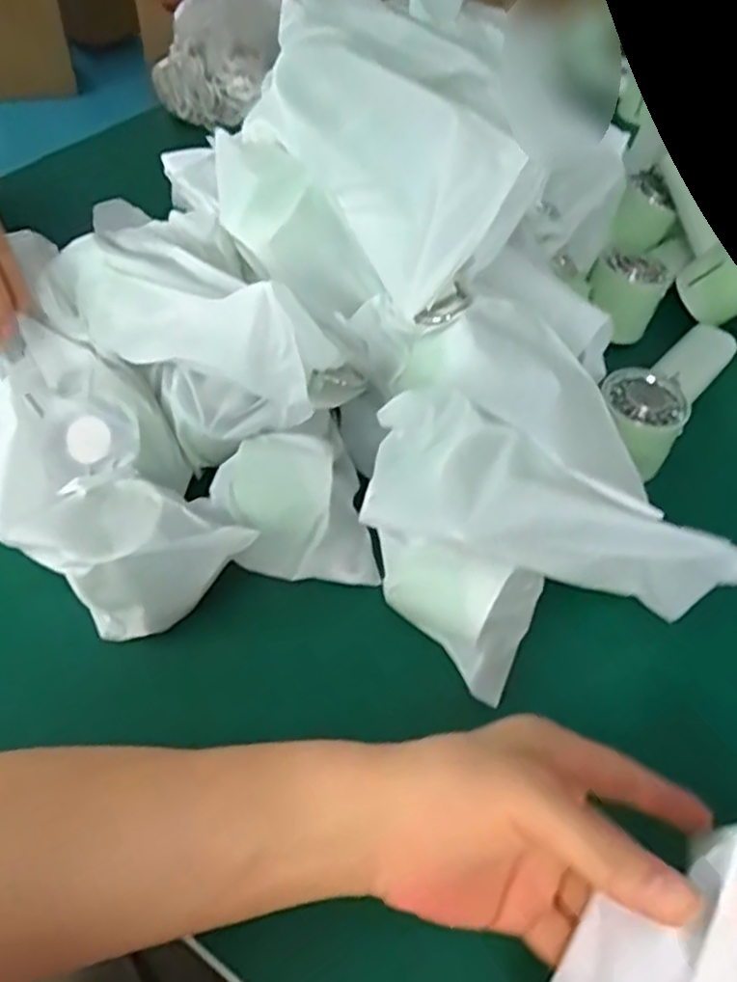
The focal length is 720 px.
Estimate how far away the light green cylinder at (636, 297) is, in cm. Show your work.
Edges: (627, 253), (627, 345)
Actual span ≈ 8.2 cm
Span in the image = 345 − 253 = 92 px
Depth = focal length × actual span ÷ span in the image = 720 × 8.2 ÷ 92 = 64.2 cm
